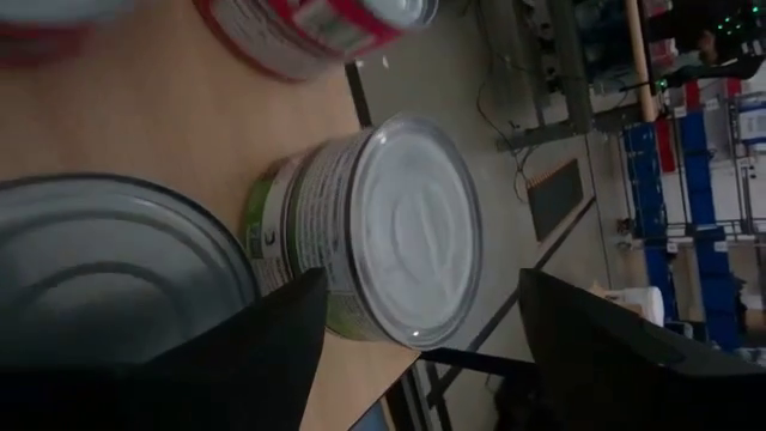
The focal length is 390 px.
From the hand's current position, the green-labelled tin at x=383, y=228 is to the left.
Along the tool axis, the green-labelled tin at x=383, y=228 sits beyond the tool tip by 16 millimetres.
